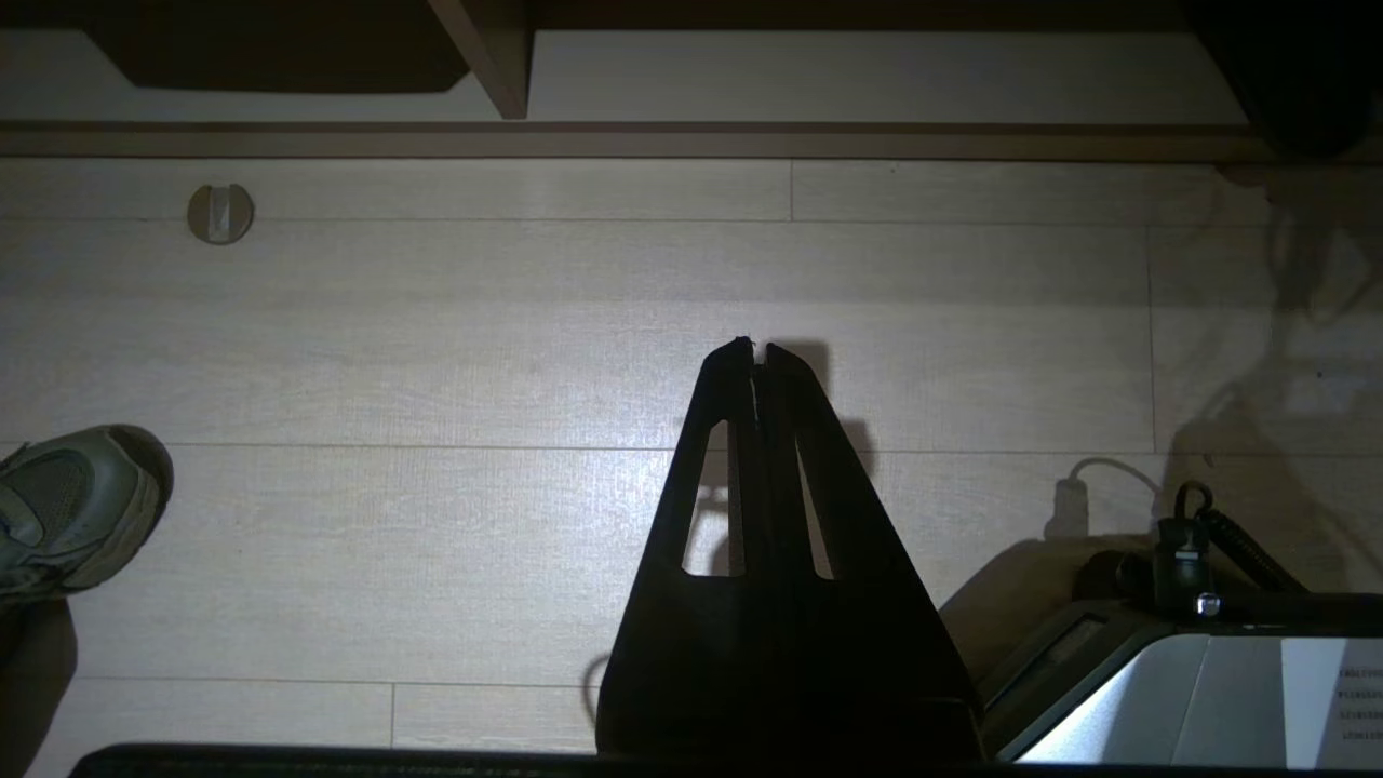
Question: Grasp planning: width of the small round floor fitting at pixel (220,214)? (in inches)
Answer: It measures about 2.3 inches.

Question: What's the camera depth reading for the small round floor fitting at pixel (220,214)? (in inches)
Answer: That's 24.0 inches.

